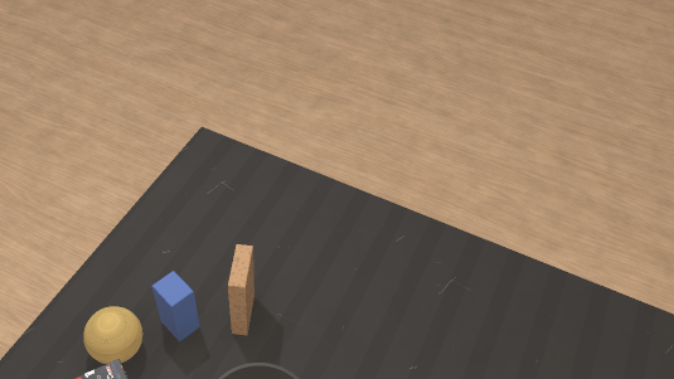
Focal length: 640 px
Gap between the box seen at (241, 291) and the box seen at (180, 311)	0.041m
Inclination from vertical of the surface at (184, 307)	0 degrees
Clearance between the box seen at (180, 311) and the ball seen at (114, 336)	0.026m
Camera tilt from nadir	41 degrees
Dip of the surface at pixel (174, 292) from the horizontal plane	0 degrees
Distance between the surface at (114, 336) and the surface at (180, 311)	0.078m
